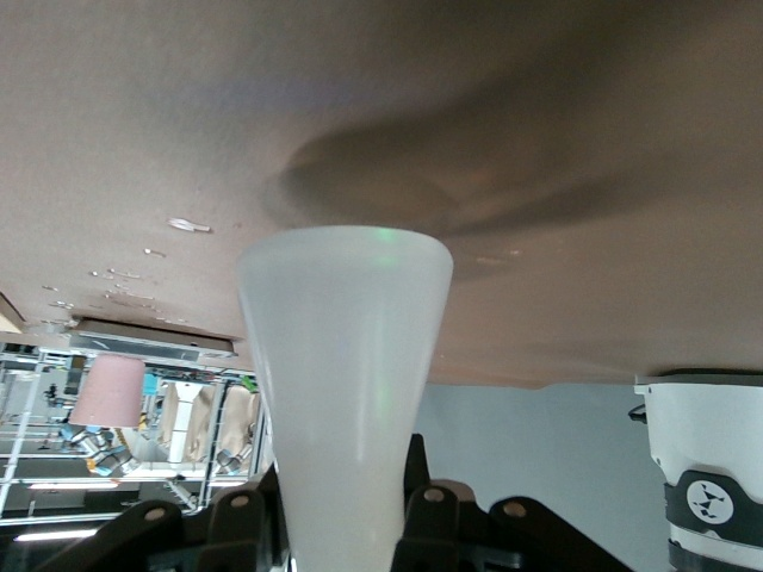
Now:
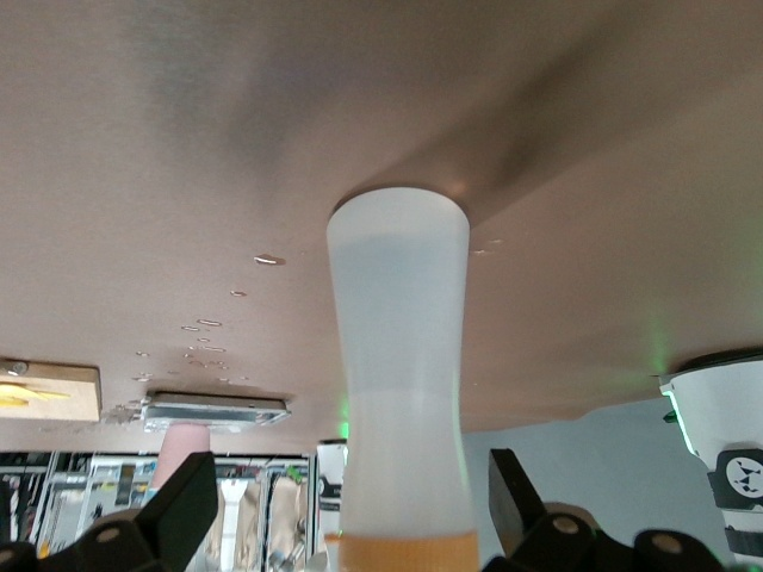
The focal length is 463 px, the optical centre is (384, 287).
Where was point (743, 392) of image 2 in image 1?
[725, 415]
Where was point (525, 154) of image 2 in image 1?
[602, 158]
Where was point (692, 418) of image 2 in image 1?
[662, 426]
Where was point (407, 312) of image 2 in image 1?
[366, 379]
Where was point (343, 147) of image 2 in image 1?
[292, 97]
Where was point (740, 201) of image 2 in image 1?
out of view
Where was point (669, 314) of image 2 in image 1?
[682, 339]
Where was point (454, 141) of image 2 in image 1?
[492, 119]
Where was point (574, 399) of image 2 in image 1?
[539, 376]
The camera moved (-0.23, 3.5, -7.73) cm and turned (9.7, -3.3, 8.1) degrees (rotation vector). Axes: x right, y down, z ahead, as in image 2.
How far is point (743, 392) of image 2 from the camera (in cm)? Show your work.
Match in image 1: (725, 415)
Lens distortion: small
Corrected for the turn = (725, 415) rotated by (-9.7, 3.3, -8.1) degrees = (812, 454)
Shift in x = 812 − 743 = 69 px
Pixels from centre = 812 − 384 = 428 px
Depth = (focal length × move right − pixels from centre × move ahead) / shift = (463 × (-0.23) − 428 × (-7.73)) / 69 = (-106.49 − (-3308.44)) / 69 = 3201.95 / 69 = 46.4 cm
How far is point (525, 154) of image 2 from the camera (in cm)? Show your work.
Match in image 1: (602, 158)
Lens distortion: small
Corrected for the turn = (602, 158) rotated by (-9.7, 3.3, -8.1) degrees = (612, 206)
Shift in x = 612 − 525 = 87 px
Pixels from centre = 612 − 384 = 228 px
Depth = (focal length × move right − pixels from centre × move ahead) / shift = (463 × (-0.23) − 228 × (-7.73)) / 87 = (-106.49 − (-1762.44)) / 87 = 1655.95 / 87 = 19.0 cm
